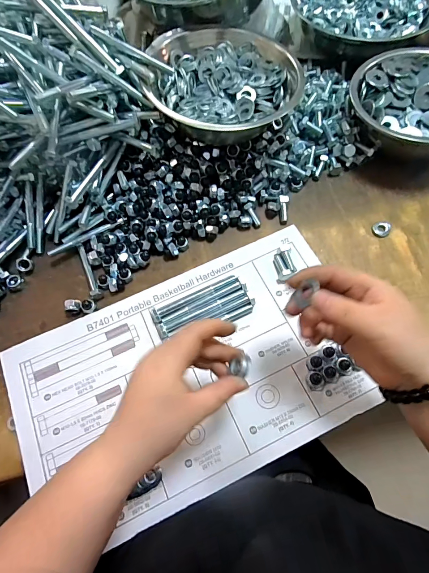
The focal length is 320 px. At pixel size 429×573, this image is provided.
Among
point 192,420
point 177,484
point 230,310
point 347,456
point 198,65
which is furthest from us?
point 347,456

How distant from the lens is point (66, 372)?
0.358 metres

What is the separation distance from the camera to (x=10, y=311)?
398 millimetres

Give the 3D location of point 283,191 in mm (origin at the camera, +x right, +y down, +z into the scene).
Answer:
(92, -126, 429)

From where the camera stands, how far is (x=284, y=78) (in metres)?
0.395

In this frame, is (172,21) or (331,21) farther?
(331,21)

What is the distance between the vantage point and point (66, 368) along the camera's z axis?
14.16 inches

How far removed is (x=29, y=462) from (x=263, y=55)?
1.747ft

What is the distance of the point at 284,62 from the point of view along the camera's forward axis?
40.0 centimetres

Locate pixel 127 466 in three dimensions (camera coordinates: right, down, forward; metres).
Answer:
(-0.057, 0.118, 0.214)

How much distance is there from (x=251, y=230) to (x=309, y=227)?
0.074 m

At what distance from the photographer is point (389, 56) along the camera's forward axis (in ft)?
1.443

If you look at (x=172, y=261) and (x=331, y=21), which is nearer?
(x=172, y=261)

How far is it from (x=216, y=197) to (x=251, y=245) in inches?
2.99

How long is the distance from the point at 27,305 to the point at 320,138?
17.46 inches

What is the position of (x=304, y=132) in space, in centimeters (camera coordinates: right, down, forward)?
(12.6, -21.4, 45.3)

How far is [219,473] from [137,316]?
0.186 meters

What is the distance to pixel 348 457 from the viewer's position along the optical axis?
48.7 centimetres

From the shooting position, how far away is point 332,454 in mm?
495

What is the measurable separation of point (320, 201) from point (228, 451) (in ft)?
1.073

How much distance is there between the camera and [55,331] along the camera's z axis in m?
0.374

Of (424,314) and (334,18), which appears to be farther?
(334,18)

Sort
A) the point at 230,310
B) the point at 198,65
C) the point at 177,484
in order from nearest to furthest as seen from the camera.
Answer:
the point at 177,484 < the point at 230,310 < the point at 198,65
